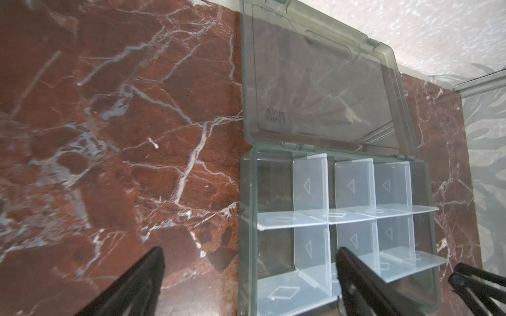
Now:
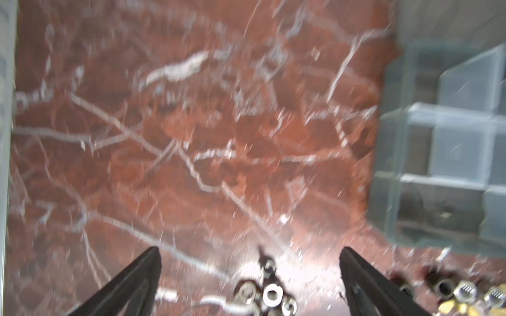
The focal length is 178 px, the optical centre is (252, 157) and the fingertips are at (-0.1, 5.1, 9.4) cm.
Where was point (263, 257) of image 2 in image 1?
out of view
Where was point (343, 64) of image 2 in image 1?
[193, 154]
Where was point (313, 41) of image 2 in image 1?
[148, 127]
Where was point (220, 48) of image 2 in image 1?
out of view
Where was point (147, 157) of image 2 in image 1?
out of view
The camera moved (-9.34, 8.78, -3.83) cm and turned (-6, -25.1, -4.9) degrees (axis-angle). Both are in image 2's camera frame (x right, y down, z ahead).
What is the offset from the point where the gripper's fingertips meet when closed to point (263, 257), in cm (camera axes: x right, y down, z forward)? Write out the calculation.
In image 1: out of view, so can't triangulate
Depth by eye ≈ 23.4 cm
Right of the camera ≈ 1.6 cm
Down from the camera ≈ 12.4 cm
From the fingertips = (right, down, depth) − fingertips = (1.6, 12.4, 23.4) − (-0.1, 5.1, 9.4) = (1.7, 7.3, 14.0) cm
Is that point where the fingertips would close? no
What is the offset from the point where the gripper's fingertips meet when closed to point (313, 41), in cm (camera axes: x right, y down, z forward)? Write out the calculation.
In image 1: (148, 127)
Lens distortion: small
With the camera's turn undone = (148, 127) rotated by (6, 25.1, 4.9) degrees = (238, 108)
Parallax in x = 238 − 313 = -75 px
Pixels from centre = 238 − 252 = -14 px
Depth = (focal length × move right − pixels from centre × move ahead) ÷ parallax = (178 × (-9.34) − (-14) × (-3.83)) ÷ (-75) = (-1662.52 − 53.62) ÷ (-75) = -1716.14 ÷ (-75) = 22.9 cm
Right of the camera ≈ 7.9 cm
Down from the camera ≈ -14.0 cm
From the fingertips = (right, down, depth) − fingertips = (7.9, -14.0, 22.9) − (-0.1, 5.1, 9.4) = (8.0, -19.1, 13.5) cm
Is that point where the fingertips would close? no
